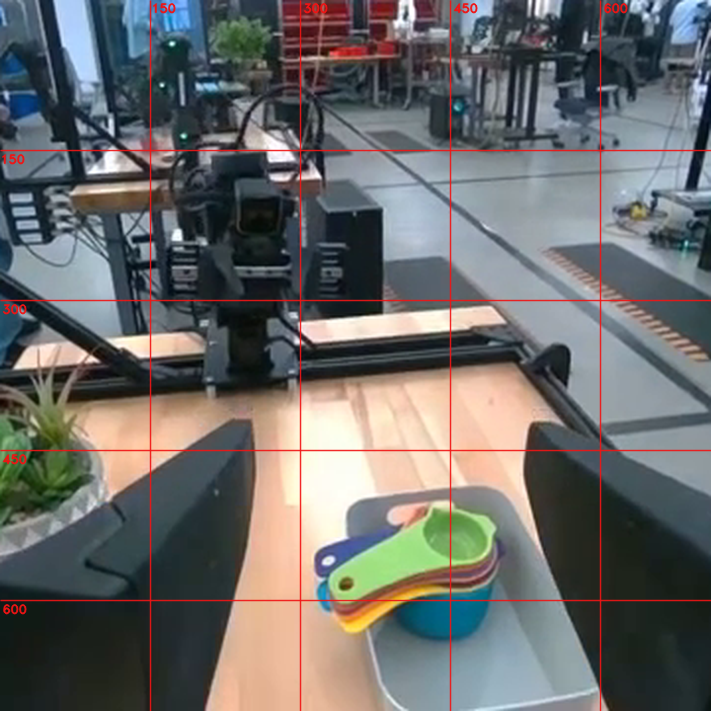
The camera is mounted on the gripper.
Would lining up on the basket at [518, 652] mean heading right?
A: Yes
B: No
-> A
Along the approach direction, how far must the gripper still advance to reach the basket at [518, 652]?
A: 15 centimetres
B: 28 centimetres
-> B
